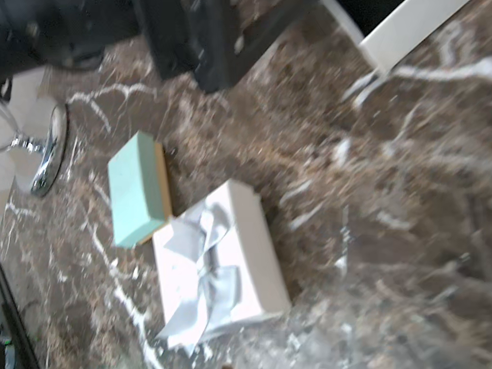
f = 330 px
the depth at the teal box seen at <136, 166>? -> 0.273 meters
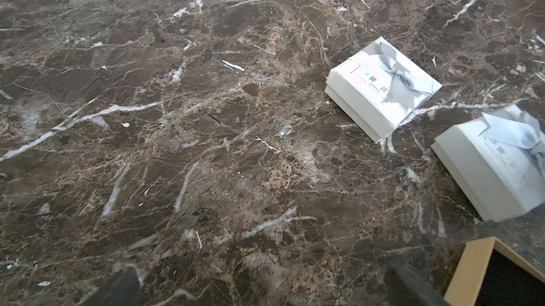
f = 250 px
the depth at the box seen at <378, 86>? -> 0.217 meters
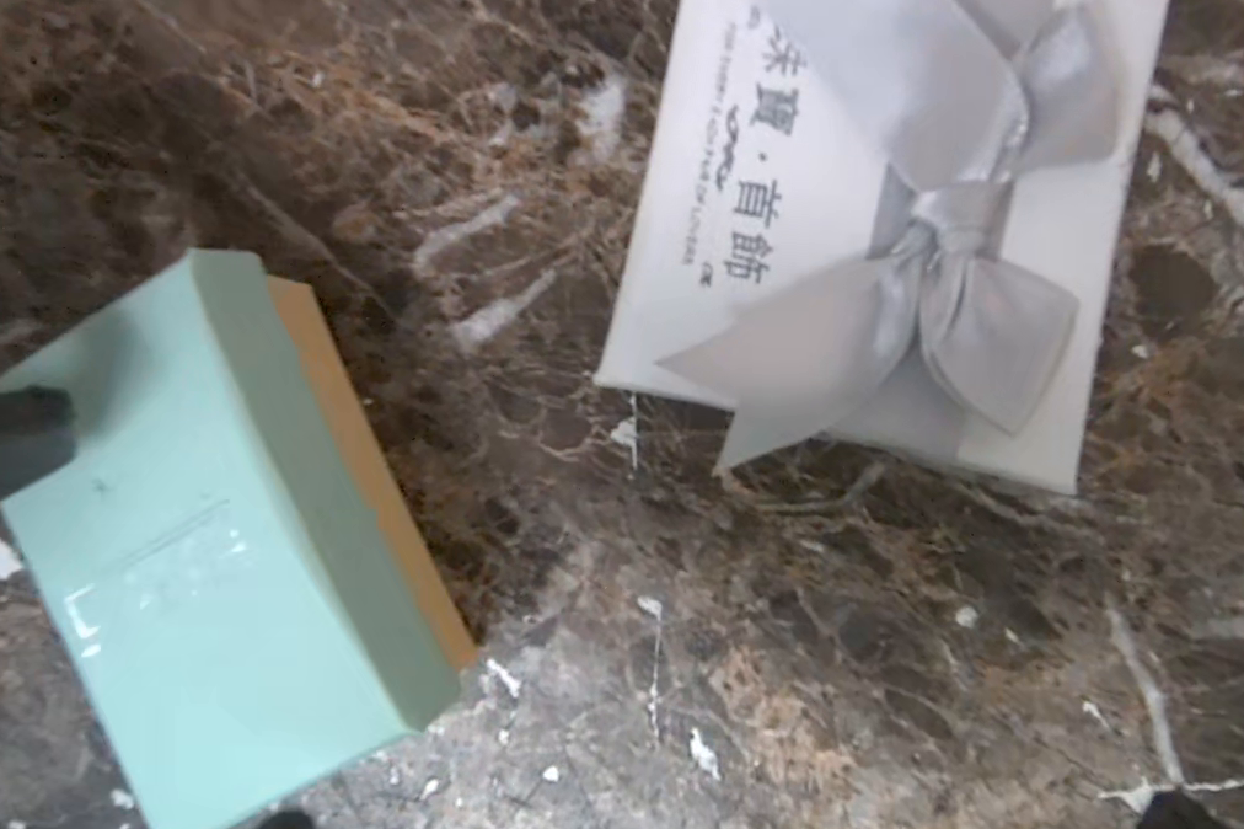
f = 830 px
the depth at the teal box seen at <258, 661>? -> 0.129 meters
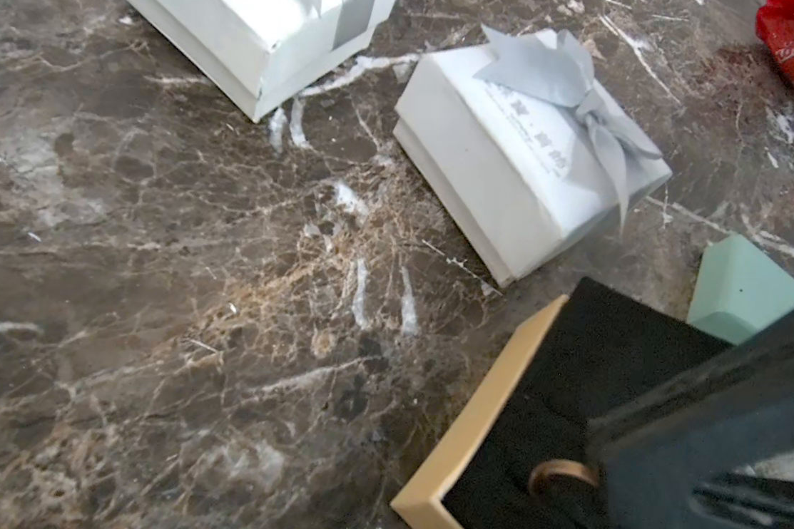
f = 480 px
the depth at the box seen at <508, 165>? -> 0.151 meters
